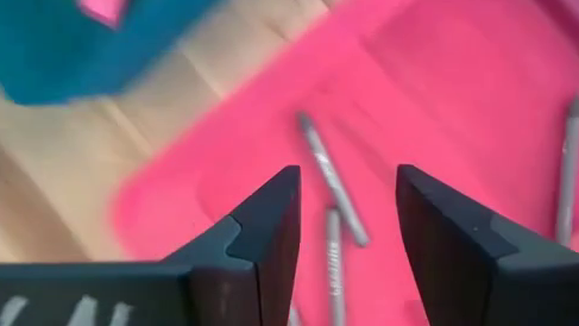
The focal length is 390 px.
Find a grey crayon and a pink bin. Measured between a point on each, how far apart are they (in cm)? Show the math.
Grey crayon: pixel (331, 175), depth ~ 22.9 cm
Pink bin: pixel (516, 17), depth ~ 22.5 cm
Gap in the image plane ~ 14.3 cm
Depth gap = 22.9 - 22.5 = 0.4 cm
Straight-line distance = sqrt(gap in the image plane**2 + depth gap**2) = sqrt(14.3**2 + 0.4**2) = 14.3 cm
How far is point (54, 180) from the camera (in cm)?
25.6
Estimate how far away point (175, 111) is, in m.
0.248
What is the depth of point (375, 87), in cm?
23.4
